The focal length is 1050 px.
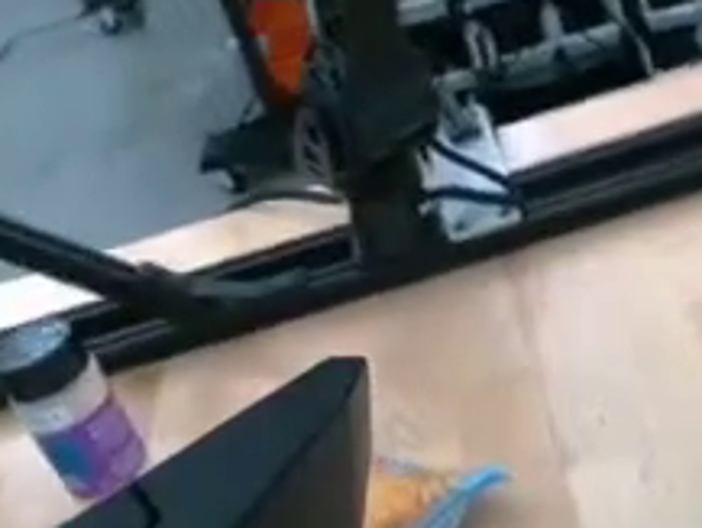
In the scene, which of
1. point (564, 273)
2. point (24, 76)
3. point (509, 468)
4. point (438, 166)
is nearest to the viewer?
point (509, 468)

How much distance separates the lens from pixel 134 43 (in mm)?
4251

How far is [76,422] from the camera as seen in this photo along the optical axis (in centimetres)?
57.1

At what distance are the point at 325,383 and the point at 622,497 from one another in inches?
16.54

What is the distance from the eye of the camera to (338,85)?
2.022 ft

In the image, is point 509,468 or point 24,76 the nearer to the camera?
point 509,468

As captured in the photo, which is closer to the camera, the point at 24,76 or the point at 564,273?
the point at 564,273

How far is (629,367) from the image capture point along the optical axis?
558mm

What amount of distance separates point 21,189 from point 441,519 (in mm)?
3078

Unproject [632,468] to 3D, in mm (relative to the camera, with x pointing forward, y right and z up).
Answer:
(498, 137, -99)

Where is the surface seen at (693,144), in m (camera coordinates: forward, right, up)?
(0.700, 0.238, 0.083)

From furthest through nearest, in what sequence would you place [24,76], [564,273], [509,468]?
[24,76] → [564,273] → [509,468]

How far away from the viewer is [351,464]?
0.318 feet

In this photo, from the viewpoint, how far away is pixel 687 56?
226.7 centimetres

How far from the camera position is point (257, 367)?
683 millimetres

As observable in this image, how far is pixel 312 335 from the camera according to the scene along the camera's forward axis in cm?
69.4

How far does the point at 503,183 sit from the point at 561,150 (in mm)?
73

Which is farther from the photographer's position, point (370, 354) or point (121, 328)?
point (121, 328)

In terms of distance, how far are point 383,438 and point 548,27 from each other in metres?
1.82

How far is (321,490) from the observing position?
87 mm

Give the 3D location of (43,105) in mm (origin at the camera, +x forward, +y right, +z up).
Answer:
(4002, -1114, 588)

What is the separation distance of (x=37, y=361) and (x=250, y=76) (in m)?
2.31

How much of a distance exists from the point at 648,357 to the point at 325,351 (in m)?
0.21
